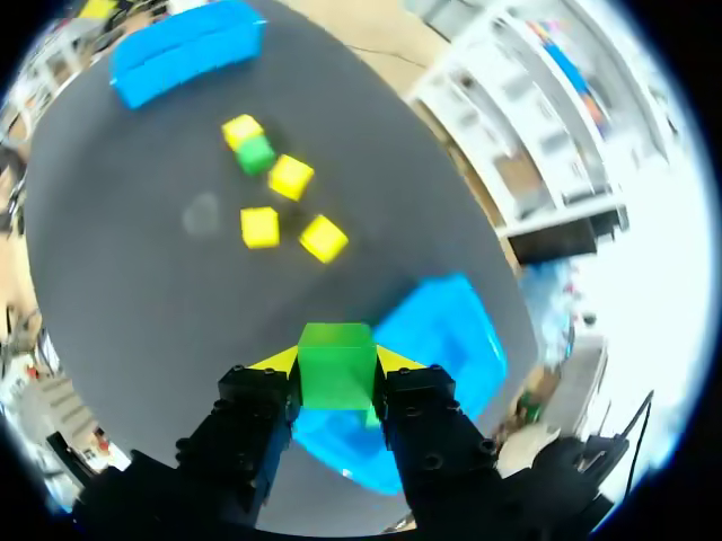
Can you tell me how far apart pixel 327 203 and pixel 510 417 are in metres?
1.859

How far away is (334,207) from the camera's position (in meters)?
0.264

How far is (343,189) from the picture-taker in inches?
10.62

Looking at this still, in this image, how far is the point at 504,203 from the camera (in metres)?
1.204

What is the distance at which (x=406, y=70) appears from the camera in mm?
1296

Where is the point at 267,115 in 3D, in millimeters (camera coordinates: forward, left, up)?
(251, 101, 190)

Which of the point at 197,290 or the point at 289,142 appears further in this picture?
the point at 289,142

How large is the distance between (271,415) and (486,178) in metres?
1.516

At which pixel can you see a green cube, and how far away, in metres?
(335,378), 0.092 metres

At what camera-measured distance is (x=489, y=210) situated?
134.5cm

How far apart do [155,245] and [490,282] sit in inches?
18.11

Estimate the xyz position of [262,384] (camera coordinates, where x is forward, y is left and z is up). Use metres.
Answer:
(0.072, 0.030, -0.043)

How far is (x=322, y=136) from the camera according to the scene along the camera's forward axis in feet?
0.885

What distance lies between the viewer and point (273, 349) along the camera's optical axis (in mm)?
226

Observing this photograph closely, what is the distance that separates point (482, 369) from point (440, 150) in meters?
0.335

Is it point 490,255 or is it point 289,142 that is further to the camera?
point 490,255

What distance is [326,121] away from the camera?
27.5 centimetres

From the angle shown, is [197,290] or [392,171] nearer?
[197,290]
